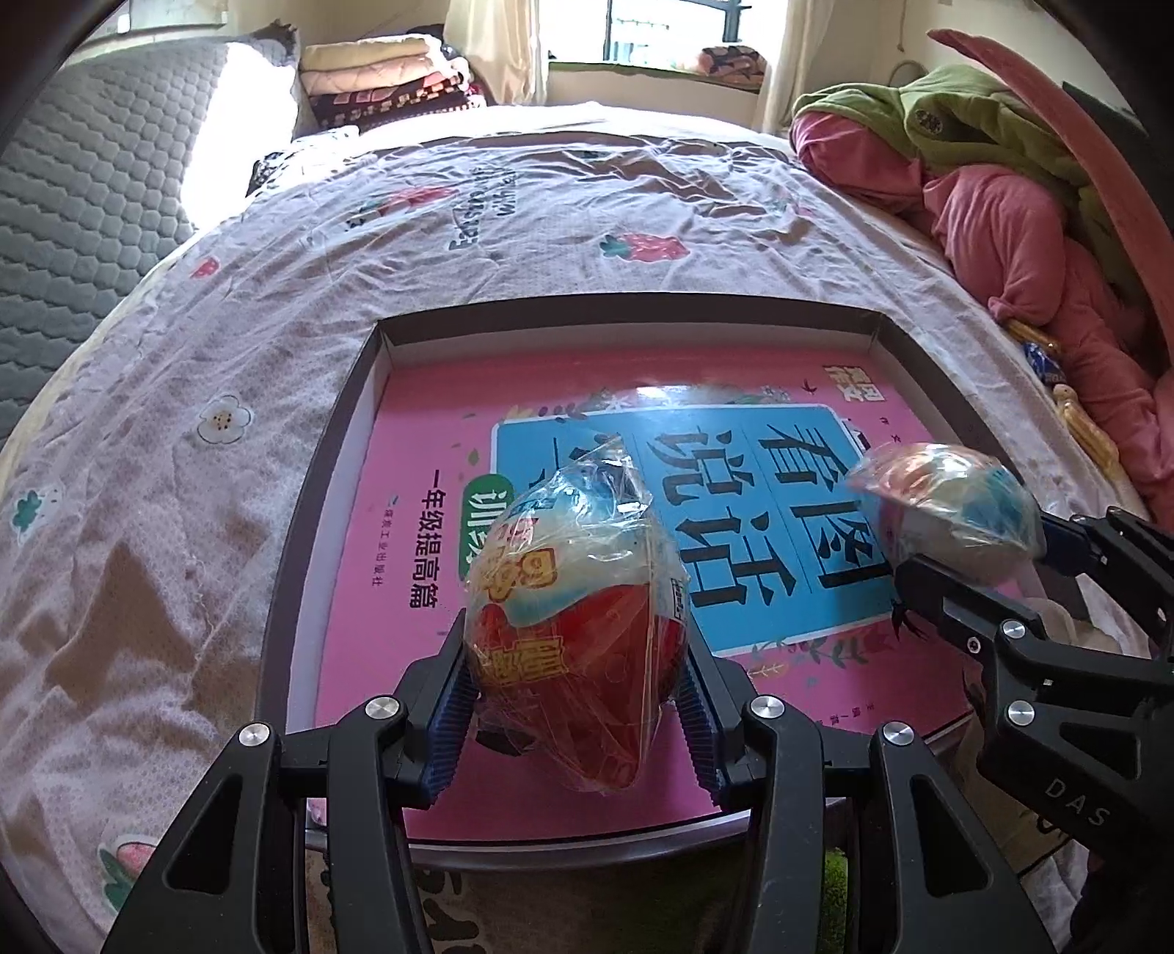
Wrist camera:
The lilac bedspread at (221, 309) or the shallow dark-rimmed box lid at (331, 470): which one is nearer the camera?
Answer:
shallow dark-rimmed box lid
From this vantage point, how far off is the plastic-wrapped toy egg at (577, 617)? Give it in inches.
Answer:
3.1
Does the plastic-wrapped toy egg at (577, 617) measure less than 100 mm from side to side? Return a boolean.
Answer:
true
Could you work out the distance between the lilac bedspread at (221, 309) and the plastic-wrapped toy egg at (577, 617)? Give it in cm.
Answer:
38.2
